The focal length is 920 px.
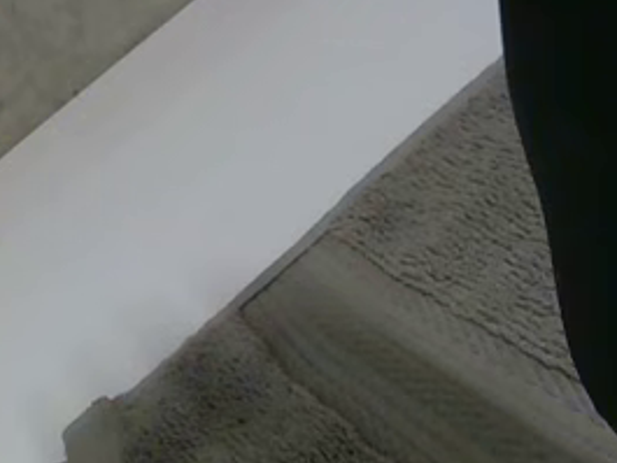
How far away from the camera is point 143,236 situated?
15.59 inches

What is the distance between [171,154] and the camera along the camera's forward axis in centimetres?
45.0

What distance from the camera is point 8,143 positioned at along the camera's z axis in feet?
2.089

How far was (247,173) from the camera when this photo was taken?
1.260 ft

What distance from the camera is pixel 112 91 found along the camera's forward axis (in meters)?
0.600

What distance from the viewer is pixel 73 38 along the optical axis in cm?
63.8

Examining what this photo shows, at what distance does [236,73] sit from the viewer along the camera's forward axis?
49.0 centimetres

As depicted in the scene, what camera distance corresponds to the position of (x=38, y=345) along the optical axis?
368 millimetres
